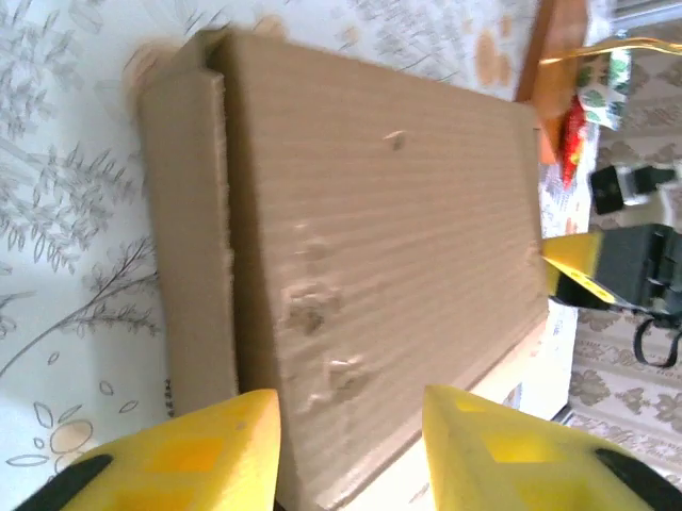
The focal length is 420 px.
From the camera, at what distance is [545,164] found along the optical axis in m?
0.502

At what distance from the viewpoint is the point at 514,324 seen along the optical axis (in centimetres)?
25.4

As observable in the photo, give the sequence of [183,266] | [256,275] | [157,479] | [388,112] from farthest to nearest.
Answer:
1. [388,112]
2. [183,266]
3. [256,275]
4. [157,479]

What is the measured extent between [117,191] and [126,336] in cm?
5.4

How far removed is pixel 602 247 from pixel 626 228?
22 mm

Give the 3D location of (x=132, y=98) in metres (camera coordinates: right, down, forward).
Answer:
(-0.076, -0.057, 0.147)

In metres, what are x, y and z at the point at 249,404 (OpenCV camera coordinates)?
(-0.019, 0.029, 0.082)

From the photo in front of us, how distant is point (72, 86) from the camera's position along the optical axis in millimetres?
134

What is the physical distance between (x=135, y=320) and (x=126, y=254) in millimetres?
26

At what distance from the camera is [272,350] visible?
0.117 m

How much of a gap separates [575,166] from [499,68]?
201 millimetres

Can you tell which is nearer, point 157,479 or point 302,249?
point 157,479

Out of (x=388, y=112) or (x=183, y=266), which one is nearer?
(x=183, y=266)

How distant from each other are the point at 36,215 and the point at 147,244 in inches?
1.43

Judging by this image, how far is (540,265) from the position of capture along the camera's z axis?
303mm

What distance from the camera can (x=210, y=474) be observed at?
0.061 m

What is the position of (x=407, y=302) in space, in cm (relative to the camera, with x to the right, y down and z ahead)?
(2.5, 1.9, 16.5)

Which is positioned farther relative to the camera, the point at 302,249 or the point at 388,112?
the point at 388,112

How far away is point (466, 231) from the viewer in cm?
20.8

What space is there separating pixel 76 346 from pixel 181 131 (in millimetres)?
83

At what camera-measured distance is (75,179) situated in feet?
0.449

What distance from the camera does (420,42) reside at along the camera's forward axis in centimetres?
27.9

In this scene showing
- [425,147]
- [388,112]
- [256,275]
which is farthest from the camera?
[425,147]
